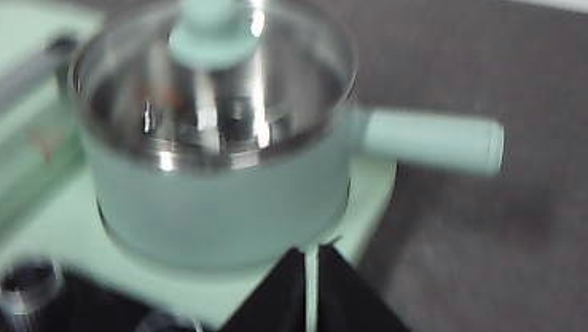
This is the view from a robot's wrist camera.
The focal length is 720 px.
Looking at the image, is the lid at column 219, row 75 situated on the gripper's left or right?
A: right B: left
B
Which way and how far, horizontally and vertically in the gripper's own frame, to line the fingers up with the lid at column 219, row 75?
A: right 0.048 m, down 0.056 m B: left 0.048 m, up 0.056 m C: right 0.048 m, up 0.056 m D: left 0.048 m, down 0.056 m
D
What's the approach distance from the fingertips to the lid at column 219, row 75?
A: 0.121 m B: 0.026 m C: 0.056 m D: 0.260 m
D
